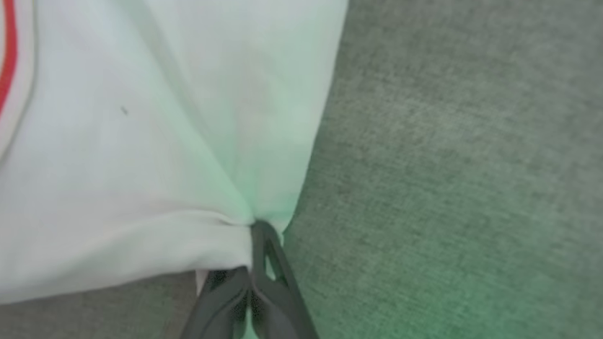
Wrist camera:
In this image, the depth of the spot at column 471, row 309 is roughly 8.6 cm.
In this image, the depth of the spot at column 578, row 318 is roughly 8.4 cm.
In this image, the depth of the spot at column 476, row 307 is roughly 8.6 cm.
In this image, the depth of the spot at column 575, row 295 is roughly 8.4 cm.
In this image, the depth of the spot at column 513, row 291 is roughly 8.6 cm.
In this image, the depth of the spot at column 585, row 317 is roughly 8.4 cm.
